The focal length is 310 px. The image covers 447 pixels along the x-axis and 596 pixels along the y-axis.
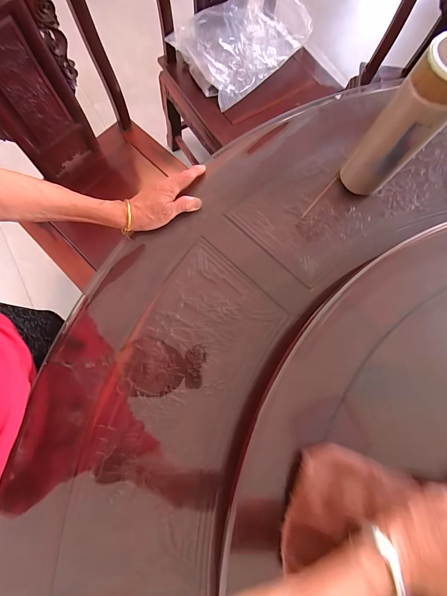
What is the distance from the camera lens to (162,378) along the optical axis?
0.448 metres

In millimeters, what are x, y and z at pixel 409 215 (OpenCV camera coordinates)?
(303, -142, 533)

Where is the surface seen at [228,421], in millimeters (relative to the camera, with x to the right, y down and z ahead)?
(3, 156, 437)

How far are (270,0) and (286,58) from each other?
0.700 feet

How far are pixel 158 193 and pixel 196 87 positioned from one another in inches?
29.35

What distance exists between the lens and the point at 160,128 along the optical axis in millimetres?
1430

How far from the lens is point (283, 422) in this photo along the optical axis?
39.0 centimetres

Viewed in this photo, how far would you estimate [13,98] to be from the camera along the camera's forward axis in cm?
61.2

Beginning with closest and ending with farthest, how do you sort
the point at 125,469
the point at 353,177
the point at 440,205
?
the point at 125,469 < the point at 353,177 < the point at 440,205

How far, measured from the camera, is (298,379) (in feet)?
1.300

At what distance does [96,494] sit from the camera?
0.417 m

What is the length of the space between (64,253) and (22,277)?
1.814 feet

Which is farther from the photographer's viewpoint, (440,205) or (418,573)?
(440,205)

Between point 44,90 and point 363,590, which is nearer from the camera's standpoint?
point 363,590

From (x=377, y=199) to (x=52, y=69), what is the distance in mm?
741

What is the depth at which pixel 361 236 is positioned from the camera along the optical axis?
1.677 feet

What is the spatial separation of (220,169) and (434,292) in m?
0.351

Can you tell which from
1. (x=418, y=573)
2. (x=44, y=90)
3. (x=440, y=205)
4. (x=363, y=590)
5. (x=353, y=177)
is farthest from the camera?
(x=44, y=90)

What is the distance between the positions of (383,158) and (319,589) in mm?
469

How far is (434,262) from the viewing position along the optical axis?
1.456ft

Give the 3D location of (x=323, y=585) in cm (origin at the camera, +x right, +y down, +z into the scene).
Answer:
(7.6, 22.1, 28.3)

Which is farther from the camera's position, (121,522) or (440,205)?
(440,205)

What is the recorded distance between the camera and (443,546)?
32.9 cm
